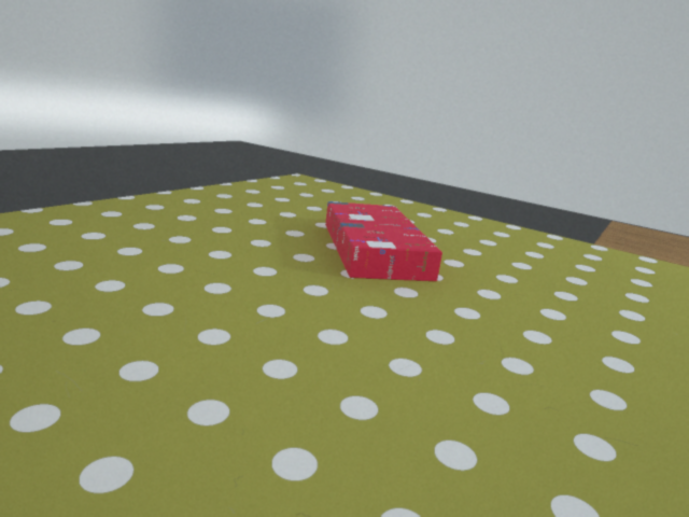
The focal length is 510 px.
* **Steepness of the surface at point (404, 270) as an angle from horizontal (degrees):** 90
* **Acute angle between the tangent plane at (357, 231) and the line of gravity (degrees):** 90
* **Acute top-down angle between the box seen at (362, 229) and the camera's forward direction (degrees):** 12
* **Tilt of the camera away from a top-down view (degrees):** 71
